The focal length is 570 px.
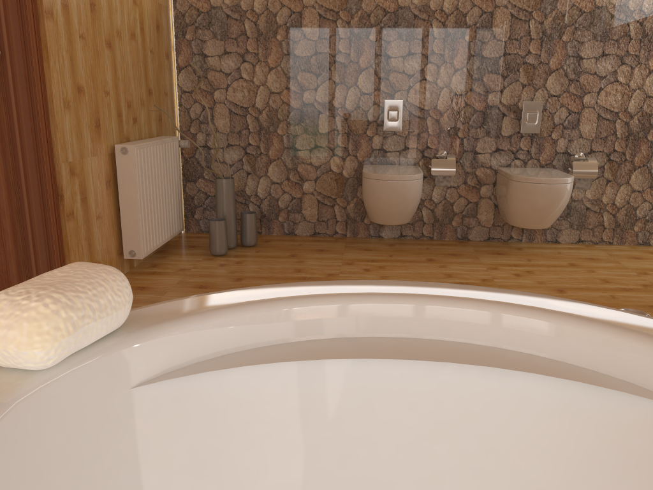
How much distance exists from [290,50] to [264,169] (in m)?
0.79

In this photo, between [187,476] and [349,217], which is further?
[349,217]

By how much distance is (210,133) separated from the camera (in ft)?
12.5

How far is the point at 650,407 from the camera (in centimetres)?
61

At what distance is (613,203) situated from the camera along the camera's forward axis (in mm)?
3726

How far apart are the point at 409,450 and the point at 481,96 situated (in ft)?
10.6

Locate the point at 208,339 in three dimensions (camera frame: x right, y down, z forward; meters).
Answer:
(-0.14, 0.11, 0.67)

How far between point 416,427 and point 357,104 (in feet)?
10.4

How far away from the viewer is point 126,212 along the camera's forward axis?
2.95 m

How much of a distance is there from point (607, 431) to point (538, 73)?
3.34 metres

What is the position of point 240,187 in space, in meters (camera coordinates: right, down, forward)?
(-0.60, -0.40, 3.90)

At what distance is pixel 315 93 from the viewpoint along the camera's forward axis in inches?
146

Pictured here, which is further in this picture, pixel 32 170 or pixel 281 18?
pixel 281 18

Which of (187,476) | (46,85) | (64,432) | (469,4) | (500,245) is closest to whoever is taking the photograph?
(64,432)

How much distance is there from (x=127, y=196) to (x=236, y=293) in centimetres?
239

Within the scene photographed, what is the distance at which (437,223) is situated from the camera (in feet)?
12.6

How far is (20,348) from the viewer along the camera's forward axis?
1.61 ft

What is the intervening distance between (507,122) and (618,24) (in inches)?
33.6

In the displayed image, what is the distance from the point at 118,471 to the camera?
60cm

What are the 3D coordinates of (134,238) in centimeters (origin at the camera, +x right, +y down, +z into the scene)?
(-101, -3, 298)

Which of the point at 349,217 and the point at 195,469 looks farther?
the point at 349,217

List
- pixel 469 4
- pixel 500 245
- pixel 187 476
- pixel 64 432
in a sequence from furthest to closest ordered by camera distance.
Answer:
1. pixel 500 245
2. pixel 469 4
3. pixel 187 476
4. pixel 64 432

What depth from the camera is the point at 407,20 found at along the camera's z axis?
11.6 feet
